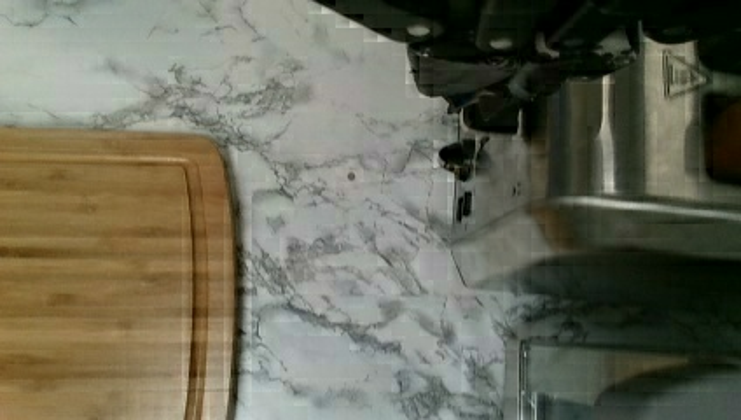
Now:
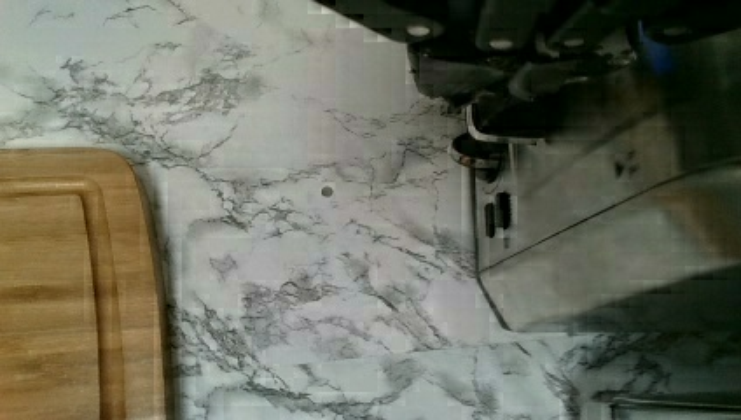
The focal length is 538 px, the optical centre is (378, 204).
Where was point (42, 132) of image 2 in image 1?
[155, 118]
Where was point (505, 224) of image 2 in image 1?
[466, 214]
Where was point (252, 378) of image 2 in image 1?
[290, 301]
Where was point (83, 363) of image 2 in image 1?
[183, 279]
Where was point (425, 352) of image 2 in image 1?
[409, 297]
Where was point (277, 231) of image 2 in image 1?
[313, 202]
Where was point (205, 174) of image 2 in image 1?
[266, 157]
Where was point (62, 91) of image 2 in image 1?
[169, 89]
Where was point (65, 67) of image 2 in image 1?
[172, 71]
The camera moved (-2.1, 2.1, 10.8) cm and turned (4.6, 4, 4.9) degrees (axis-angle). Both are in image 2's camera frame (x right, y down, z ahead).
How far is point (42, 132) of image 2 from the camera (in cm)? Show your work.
Match in image 1: (155, 118)
Lens distortion: small
With the camera's turn undone = (155, 118) rotated by (-4.6, -4, -4.9) degrees = (107, 181)
Shift in x = 107 − 42 = 65 px
Pixels from centre = 107 − 378 = -271 px
Depth = (focal length × move right − pixels from centre × move ahead) ÷ shift = (538 × (-2.1) − (-271) × 10.8) ÷ 65 = (-1129.8 − (-2926.8)) ÷ 65 = 1797 ÷ 65 = 27.6 cm
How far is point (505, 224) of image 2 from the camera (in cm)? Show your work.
Match in image 1: (466, 214)
Lens distortion: small
With the camera's turn undone = (466, 214) rotated by (-4.6, -4, -4.9) degrees = (430, 251)
Shift in x = 430 − 505 = -75 px
Pixels from centre = 430 − 378 = 52 px
Depth = (focal length × move right − pixels from centre × move ahead) ÷ shift = (538 × (-2.1) − 52 × 10.8) ÷ (-75) = (-1129.8 − 561.6) ÷ (-75) = -1691.4 ÷ (-75) = 22.6 cm
